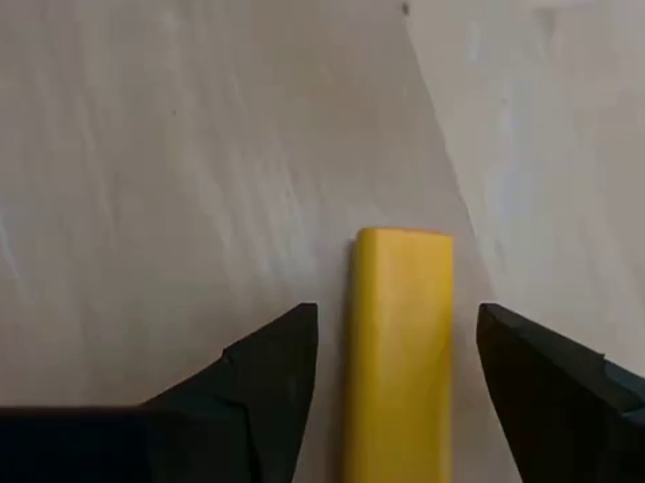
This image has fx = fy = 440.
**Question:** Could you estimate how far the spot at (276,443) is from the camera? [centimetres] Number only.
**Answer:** 6.9

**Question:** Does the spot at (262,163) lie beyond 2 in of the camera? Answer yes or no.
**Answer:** yes

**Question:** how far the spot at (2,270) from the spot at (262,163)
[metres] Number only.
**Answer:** 0.067

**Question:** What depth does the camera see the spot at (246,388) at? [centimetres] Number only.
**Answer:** 6.3

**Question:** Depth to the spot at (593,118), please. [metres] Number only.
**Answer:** 0.135

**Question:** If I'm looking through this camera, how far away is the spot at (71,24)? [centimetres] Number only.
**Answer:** 12.4

